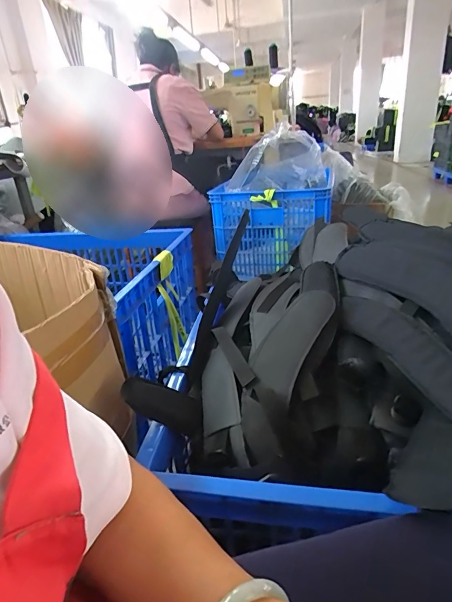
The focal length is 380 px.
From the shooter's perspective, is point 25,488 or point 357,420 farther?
point 357,420

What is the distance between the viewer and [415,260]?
2.026 feet

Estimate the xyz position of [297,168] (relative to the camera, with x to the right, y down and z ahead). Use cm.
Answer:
(23.8, -44.3, 128.3)

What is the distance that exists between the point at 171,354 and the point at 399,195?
1376 millimetres

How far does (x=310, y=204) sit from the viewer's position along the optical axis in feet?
4.04

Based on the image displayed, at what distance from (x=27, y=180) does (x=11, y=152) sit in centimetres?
16.0

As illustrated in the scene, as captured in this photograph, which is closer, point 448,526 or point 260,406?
point 448,526

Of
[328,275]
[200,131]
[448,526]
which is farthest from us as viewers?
[200,131]

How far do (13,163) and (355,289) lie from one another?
140.5 centimetres

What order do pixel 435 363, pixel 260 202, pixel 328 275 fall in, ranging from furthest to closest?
pixel 260 202
pixel 328 275
pixel 435 363

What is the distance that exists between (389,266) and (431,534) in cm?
41.9

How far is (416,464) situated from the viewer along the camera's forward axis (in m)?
0.37

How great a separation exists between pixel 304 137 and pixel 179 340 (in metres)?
0.91

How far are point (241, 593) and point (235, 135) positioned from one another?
1.79m

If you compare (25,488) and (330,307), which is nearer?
(25,488)

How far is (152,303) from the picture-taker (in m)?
1.01

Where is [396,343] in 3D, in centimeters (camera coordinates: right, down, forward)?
(24.4, 6.0, 54.7)

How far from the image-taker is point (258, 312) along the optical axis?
2.333ft

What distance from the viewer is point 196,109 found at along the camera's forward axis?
4.852ft

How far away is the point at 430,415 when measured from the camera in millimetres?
458

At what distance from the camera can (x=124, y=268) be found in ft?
4.75

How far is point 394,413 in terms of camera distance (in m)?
0.51

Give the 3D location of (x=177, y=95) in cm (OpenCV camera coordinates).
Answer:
(-18.2, -78.0, 145.9)
